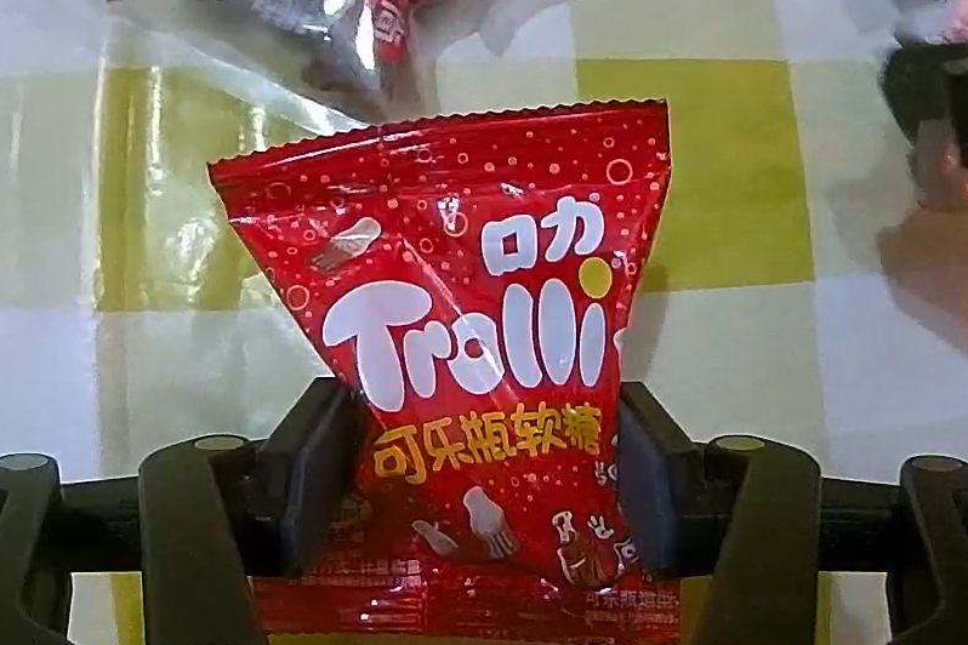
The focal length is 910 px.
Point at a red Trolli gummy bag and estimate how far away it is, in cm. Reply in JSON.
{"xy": [477, 323], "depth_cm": 14.0}
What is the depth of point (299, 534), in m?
0.102
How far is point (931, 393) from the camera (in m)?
0.198
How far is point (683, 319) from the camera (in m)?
0.196
